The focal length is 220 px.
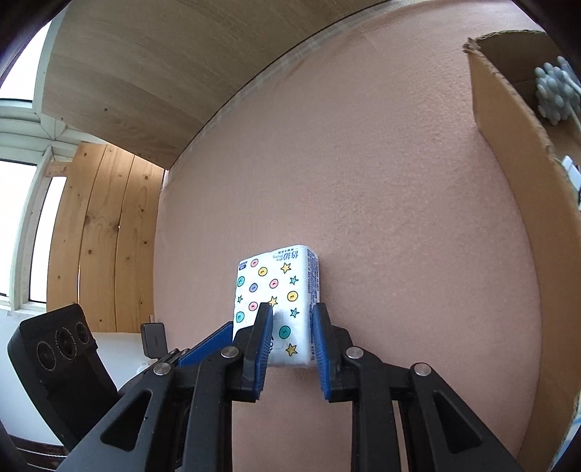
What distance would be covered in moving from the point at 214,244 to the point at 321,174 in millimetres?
150

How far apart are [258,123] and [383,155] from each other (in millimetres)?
164

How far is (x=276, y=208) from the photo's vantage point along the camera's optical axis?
0.629 ft

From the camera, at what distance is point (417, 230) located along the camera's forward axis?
0.378ft

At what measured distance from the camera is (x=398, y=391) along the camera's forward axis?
0.203ft

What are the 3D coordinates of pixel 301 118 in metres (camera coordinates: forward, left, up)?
(0.185, -0.010, 0.126)

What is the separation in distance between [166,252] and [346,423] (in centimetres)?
38.3

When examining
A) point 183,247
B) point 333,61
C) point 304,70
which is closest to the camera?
point 333,61

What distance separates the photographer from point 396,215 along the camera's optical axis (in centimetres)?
12.5

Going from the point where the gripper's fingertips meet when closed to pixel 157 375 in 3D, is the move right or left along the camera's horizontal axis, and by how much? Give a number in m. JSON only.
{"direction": "left", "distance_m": 0.049}

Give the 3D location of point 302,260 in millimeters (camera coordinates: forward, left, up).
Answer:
(130, -7, -5)

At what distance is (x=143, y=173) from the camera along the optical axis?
0.437m

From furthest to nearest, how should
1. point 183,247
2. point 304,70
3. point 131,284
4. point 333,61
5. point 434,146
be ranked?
point 131,284
point 183,247
point 304,70
point 333,61
point 434,146

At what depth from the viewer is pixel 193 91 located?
27.2cm

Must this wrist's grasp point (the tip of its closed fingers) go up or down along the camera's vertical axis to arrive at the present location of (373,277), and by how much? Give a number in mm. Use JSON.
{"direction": "up", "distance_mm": 21}

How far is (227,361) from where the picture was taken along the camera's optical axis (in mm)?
72

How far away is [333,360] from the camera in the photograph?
74 mm

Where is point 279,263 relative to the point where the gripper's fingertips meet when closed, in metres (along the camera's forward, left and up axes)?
(0.006, 0.009, 0.029)

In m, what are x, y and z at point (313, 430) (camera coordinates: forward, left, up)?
(0.139, -0.018, -0.145)

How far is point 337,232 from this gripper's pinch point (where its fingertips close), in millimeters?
62

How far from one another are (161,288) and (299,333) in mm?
358

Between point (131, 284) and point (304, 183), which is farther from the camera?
point (131, 284)

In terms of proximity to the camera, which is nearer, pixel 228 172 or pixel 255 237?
pixel 255 237

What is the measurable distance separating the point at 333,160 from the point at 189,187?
268 millimetres

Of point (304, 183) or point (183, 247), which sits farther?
point (183, 247)

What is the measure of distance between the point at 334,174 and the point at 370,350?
12.4 centimetres

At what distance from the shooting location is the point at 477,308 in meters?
0.087
